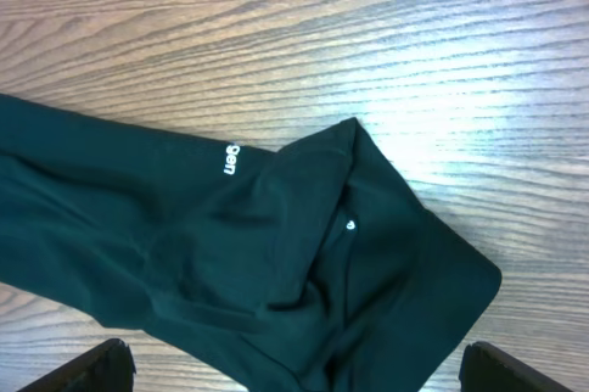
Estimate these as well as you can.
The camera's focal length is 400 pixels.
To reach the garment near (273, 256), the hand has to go left.
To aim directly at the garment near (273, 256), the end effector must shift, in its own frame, down.
